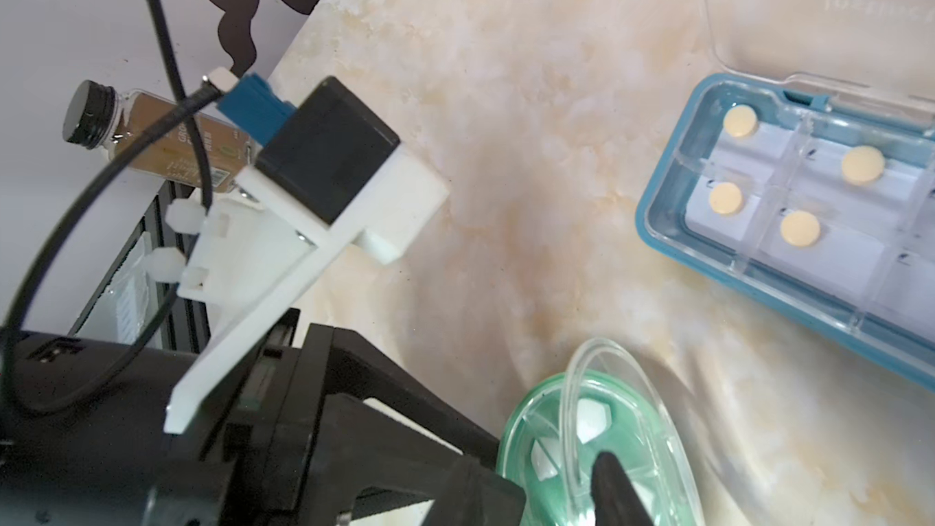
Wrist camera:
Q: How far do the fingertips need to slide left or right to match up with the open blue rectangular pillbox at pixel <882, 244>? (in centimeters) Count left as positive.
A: -10.6
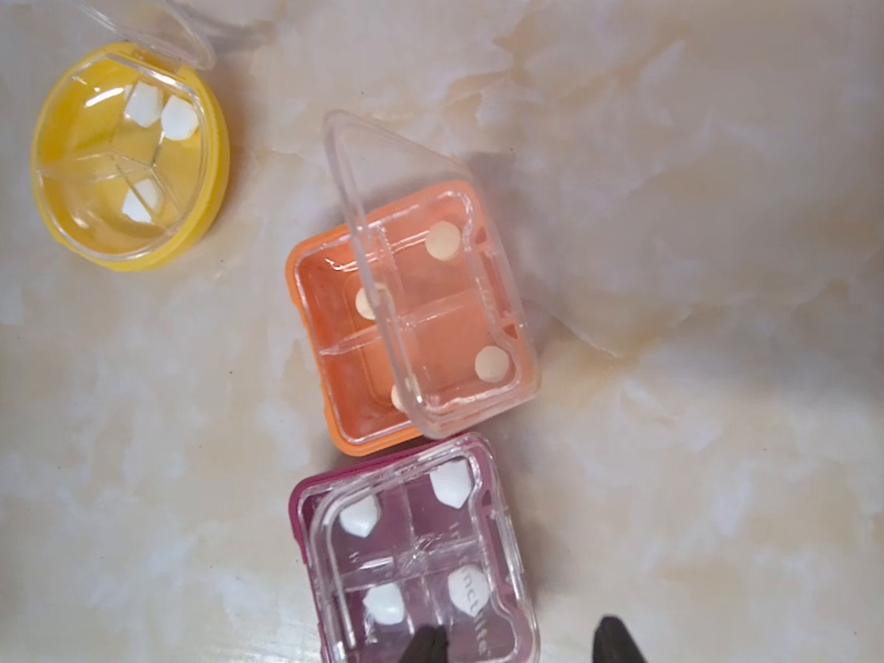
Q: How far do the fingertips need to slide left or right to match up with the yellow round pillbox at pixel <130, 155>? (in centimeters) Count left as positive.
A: 14.6
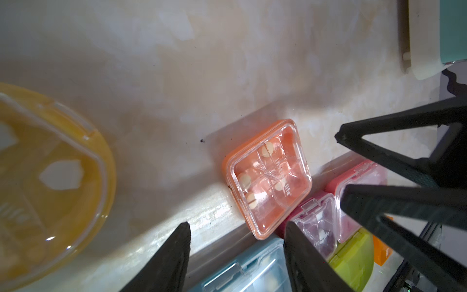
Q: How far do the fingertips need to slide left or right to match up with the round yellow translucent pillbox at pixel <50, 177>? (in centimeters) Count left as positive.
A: 8.2
